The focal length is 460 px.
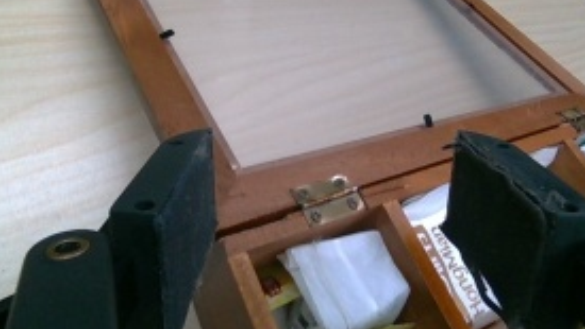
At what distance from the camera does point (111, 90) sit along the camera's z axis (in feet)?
0.685

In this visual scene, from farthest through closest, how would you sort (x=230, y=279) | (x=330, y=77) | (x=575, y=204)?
(x=330, y=77), (x=230, y=279), (x=575, y=204)

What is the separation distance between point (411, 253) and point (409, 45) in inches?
7.68

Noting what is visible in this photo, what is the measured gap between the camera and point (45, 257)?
6.5 cm

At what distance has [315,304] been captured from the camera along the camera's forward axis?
0.466 ft

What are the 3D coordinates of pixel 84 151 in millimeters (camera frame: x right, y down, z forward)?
(-85, -5, 189)

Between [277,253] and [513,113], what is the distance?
0.156 metres

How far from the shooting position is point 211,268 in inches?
5.91

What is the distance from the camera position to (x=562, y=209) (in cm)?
7.2

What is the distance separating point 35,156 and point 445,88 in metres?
0.242

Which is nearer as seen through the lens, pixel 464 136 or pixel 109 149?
pixel 464 136

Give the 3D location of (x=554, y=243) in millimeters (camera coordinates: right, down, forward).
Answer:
(40, 12, 71)

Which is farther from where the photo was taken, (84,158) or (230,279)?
(84,158)

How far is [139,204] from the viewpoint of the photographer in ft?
0.238

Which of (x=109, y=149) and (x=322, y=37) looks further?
(x=322, y=37)

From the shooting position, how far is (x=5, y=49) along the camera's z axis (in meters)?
0.199

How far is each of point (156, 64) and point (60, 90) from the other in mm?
50

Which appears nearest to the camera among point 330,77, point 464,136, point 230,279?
point 464,136

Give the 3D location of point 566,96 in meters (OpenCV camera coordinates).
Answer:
(0.160, -0.040, 0.264)

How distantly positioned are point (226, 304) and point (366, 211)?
0.058 m

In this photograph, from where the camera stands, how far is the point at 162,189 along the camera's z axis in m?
0.076

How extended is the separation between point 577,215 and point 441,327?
0.318ft

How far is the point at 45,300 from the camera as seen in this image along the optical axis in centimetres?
5.7
